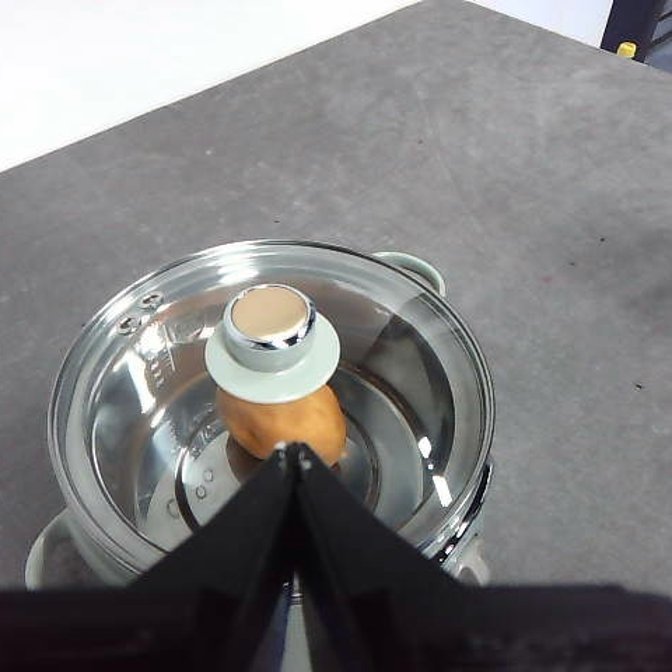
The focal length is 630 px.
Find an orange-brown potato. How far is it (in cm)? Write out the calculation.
Position in the image: (312, 419)
Endpoints: (228, 429), (344, 424)
Size in pixels = sqrt((344 - 228)^2 + (429 - 424)^2) = 116 px
Real size: about 7.3 cm
Depth = focal length * real size / size in pixels = 630 * 7.3 / 116 = 39.6 cm
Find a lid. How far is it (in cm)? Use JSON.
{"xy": [147, 461], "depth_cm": 40.7}
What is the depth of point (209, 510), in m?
0.405
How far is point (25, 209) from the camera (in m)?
0.705
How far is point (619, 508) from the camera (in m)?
0.443
